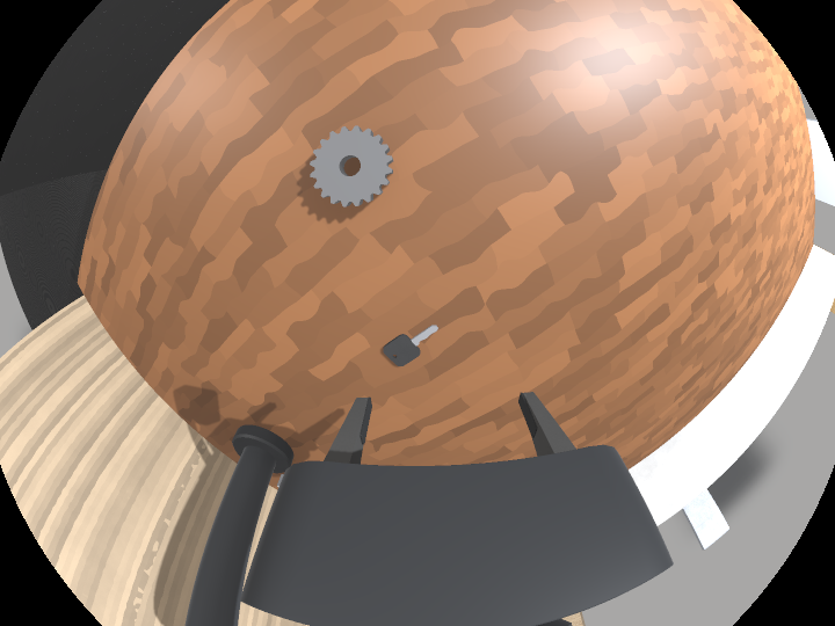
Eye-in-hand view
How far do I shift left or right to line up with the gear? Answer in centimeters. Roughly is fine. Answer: left by 7
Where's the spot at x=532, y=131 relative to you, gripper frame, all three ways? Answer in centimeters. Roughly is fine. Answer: right by 7, up by 15, forward by 12
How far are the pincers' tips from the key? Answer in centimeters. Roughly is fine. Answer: 12
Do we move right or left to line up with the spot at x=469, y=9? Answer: right
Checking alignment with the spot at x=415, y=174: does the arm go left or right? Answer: left
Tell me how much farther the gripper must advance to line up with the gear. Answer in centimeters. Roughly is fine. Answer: 9
